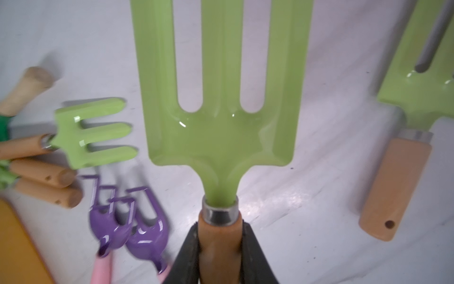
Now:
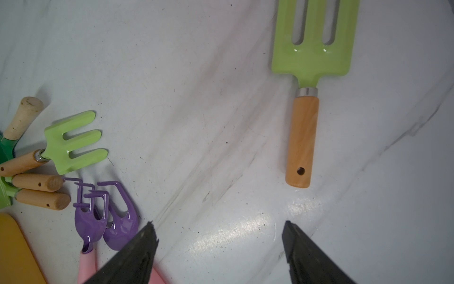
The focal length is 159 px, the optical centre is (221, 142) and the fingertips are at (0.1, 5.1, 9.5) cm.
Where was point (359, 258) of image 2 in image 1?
out of view
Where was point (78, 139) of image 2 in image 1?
[100, 130]
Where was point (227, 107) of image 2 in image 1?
[302, 129]
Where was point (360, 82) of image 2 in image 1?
out of view
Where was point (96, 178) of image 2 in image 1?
[118, 178]
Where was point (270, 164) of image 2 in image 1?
[337, 200]
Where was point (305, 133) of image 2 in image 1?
[406, 187]
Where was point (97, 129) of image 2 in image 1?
[126, 122]
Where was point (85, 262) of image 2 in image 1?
[101, 265]
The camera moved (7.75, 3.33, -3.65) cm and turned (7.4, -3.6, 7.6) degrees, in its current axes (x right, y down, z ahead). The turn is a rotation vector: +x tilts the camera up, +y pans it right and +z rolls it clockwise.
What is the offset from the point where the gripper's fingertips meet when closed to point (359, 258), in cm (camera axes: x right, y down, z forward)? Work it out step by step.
In image 1: out of view, so can't triangulate
Estimated depth ≈ 16.7 cm
Right of the camera ≈ 14.6 cm
Down from the camera ≈ 11.4 cm
Offset = (right, down, depth) - fingertips = (14.6, 11.4, 16.7) - (0.1, 5.1, 9.5) = (14.5, 6.3, 7.2) cm
If I closed now, would that point be between the fingertips? no
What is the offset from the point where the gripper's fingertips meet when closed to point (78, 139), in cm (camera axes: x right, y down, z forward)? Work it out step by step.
In image 1: (100, 130)
Lens distortion: small
Without the rotation = (100, 130) rotated by (-7.4, 3.6, -7.6) degrees = (115, 165)
Disparity in x = 115 - 78 = 37 px
Pixels from centre = 115 - 221 = -106 px
Depth = (focal length · move right - pixels from centre · move ahead) / disparity = (159 · 7.75 - (-106) · (-3.65)) / 37 = (1232.25 - 386.9) / 37 = 845.35 / 37 = 22.8 cm
Right of the camera = (x - centre x) · depth / focal length = (78 - 221) · 22.8 / 159 = -20.5 cm
Down from the camera = (y - centre y) · depth / focal length = (139 - 142) · 22.8 / 159 = -0.4 cm
Offset = (right, down, depth) - fingertips = (-20.5, -0.4, 22.8) - (0.1, 5.1, 9.5) = (-20.6, -5.5, 13.3) cm
If I closed now, would that point be between the fingertips? no
